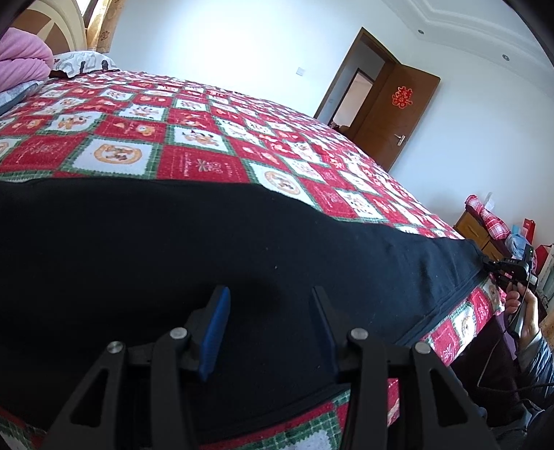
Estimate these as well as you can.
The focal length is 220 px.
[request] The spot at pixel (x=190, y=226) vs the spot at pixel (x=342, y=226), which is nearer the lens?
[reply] the spot at pixel (x=190, y=226)
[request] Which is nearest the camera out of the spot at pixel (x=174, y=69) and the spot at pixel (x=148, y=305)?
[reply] the spot at pixel (x=148, y=305)
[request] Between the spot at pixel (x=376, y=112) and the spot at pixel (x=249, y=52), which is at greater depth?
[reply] the spot at pixel (x=376, y=112)
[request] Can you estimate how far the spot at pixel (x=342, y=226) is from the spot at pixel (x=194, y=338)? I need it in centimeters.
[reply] 18.1 centimetres
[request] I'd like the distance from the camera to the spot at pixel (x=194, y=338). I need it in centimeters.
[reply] 6.8 centimetres
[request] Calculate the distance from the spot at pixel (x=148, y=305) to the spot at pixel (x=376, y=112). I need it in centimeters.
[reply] 325.9 centimetres
